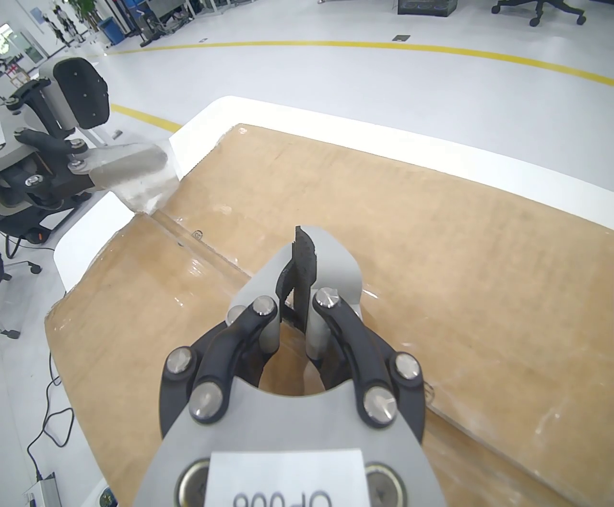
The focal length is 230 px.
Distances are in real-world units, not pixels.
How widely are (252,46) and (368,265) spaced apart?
3198 millimetres

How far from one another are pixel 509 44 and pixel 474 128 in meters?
0.994

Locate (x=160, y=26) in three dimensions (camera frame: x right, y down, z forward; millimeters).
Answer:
(-2235, -3607, 3499)

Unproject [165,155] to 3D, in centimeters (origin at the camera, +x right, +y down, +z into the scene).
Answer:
(-9.4, -6.5, 16.2)

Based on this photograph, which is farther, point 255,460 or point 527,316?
point 527,316

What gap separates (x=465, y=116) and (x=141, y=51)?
4.933 metres

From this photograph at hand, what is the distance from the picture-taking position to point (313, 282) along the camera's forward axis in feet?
0.322

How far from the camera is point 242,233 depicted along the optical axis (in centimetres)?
15.6

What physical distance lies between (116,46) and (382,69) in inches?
210.09

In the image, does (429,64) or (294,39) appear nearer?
(429,64)

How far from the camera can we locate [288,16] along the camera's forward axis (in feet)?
8.593

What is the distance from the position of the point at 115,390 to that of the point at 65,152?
5.74 inches

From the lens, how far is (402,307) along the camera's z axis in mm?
107

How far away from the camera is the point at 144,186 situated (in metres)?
0.171

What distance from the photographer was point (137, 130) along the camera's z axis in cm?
206.9

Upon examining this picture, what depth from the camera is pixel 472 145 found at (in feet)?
3.541

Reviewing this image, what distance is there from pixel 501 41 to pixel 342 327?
2.464 m

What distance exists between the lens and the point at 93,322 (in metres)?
0.151

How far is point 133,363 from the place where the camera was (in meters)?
0.130

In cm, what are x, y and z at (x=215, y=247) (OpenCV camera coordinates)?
(-5.5, 0.1, 15.5)

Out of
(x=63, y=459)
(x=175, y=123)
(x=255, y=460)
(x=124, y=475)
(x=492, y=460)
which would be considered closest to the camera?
(x=255, y=460)

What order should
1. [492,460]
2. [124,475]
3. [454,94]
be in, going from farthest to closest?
[454,94]
[124,475]
[492,460]

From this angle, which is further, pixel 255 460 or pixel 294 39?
pixel 294 39
